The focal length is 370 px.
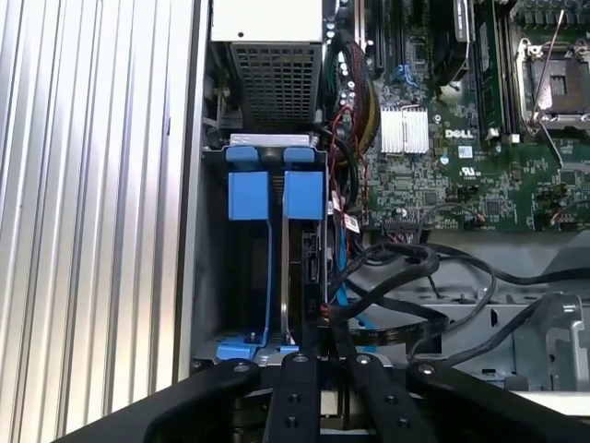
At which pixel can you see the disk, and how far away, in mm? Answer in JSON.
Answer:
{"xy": [301, 269], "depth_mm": 193}

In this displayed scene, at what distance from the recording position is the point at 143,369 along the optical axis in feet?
1.080

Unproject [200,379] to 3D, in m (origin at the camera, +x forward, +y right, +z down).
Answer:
(0.096, -0.025, 0.040)

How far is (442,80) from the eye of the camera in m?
0.324

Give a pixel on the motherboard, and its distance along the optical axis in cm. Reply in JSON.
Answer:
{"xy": [461, 156], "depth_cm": 34.3}

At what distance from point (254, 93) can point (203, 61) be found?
0.205 ft

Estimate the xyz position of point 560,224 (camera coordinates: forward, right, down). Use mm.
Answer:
(333, 246, -1)

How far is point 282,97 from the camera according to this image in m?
0.260

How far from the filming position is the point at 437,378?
9.4 centimetres

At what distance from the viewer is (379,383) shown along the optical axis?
91 millimetres

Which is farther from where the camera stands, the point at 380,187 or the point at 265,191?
the point at 380,187

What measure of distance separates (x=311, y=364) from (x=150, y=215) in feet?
0.962

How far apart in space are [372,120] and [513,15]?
0.736ft

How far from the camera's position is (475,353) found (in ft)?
0.753

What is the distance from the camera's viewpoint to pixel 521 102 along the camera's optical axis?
0.351m

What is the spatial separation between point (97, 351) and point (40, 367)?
52 millimetres

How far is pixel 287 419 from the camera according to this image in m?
0.078

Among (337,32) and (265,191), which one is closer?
(265,191)

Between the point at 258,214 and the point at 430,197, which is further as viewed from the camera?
the point at 430,197
